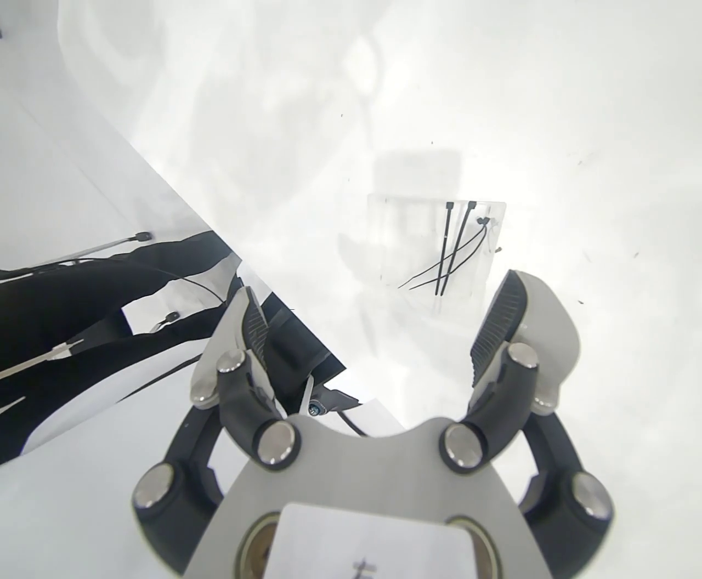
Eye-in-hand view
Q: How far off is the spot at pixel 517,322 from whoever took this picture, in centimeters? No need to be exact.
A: About 8 cm
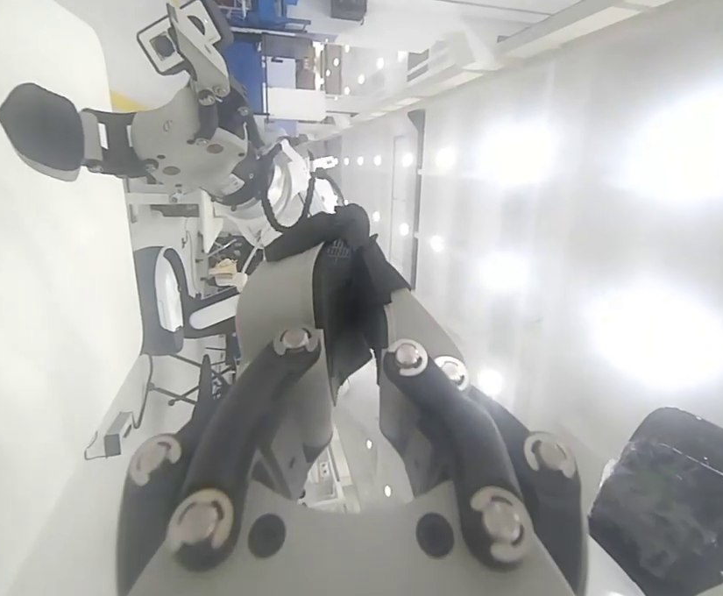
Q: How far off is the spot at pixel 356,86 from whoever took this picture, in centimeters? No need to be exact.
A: About 667 cm
